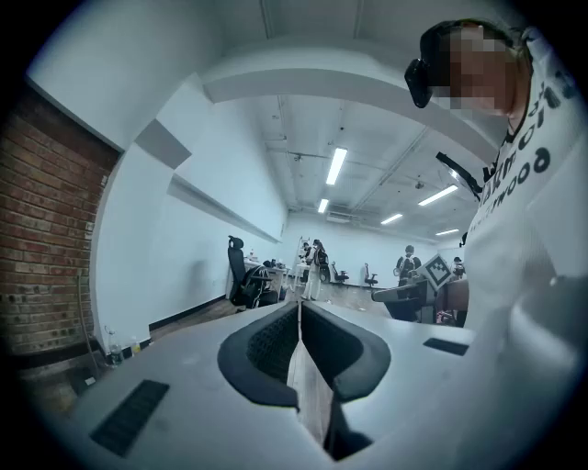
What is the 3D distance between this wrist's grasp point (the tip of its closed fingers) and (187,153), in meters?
1.29

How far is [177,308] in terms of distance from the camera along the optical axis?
3.887 ft

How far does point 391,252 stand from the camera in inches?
205.10

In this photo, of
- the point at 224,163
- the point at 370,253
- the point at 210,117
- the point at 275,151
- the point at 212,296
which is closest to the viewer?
the point at 210,117

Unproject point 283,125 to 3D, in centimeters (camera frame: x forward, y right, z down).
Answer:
(203.4, -24.3, -189.6)

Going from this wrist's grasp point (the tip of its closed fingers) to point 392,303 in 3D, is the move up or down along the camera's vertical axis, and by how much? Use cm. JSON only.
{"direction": "down", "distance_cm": 10.4}

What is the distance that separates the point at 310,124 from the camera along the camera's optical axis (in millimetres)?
2063

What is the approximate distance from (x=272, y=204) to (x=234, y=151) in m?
2.10

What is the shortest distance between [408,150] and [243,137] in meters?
3.03

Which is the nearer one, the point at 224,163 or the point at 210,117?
the point at 210,117

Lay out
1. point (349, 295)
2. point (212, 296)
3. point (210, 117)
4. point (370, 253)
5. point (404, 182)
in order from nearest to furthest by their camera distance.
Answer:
point (210, 117) < point (212, 296) < point (404, 182) < point (349, 295) < point (370, 253)

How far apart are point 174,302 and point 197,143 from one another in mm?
1676

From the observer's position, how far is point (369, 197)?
4272mm

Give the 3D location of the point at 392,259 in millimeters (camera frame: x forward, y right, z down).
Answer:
(5156, 4013, 1044)

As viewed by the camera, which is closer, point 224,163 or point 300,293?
point 224,163

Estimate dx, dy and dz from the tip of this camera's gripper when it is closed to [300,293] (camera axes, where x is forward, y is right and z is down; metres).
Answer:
(3.450, 0.083, 1.524)

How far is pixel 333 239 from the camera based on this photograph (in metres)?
5.51

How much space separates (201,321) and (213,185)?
165.2cm

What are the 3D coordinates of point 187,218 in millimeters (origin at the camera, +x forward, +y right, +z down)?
(1291, -1203, -183)

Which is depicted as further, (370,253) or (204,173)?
(370,253)

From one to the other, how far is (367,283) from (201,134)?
6.30 meters

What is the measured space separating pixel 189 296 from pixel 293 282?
2876 millimetres

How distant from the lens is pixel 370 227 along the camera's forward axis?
5420 millimetres

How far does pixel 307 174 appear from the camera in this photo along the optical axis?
378.8 centimetres

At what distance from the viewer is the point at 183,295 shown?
4.222 ft

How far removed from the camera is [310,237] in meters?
5.60

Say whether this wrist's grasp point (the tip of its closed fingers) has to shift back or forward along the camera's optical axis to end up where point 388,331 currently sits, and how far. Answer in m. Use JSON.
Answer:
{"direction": "back", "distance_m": 0.062}
